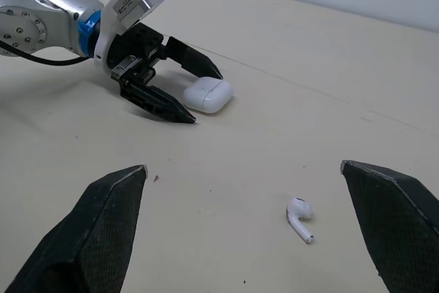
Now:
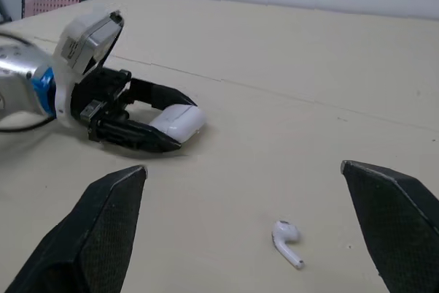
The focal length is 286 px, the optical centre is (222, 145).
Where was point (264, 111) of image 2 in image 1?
[289, 98]
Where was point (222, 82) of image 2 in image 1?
[250, 66]
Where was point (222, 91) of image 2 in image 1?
[249, 74]
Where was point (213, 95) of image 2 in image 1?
[240, 76]
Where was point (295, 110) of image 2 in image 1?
[320, 102]
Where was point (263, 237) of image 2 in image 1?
[277, 210]
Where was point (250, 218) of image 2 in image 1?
[266, 191]
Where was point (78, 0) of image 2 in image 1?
out of view
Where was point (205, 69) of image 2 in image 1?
[234, 51]
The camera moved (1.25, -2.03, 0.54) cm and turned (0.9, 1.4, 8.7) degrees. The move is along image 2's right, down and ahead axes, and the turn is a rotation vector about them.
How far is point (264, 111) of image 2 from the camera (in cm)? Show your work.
Same point in image 1: (289, 98)
Lens distortion: small
With the camera's turn undone = (289, 98) rotated by (-0.9, -1.4, -8.7) degrees = (274, 94)
Parallax in y = 94 - 111 = -17 px
Pixels from centre = 94 - 145 = -51 px
Depth = (focal length * move down - pixels from centre * move ahead) / parallax = (286 * (-2.03) - (-51) * 0.54) / (-17) = (-580.58 - (-27.54)) / (-17) = -553.04 / (-17) = 32.5 cm
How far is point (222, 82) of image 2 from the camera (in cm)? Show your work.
Same point in image 1: (250, 66)
Lens distortion: small
With the camera's turn undone = (250, 66) rotated by (-0.9, -1.4, -8.7) degrees = (231, 68)
Parallax in y = 68 - 82 = -14 px
Pixels from centre = 68 - 145 = -77 px
Depth = (focal length * move down - pixels from centre * move ahead) / parallax = (286 * (-2.03) - (-77) * 0.54) / (-14) = (-580.58 - (-41.58)) / (-14) = -539 / (-14) = 38.5 cm
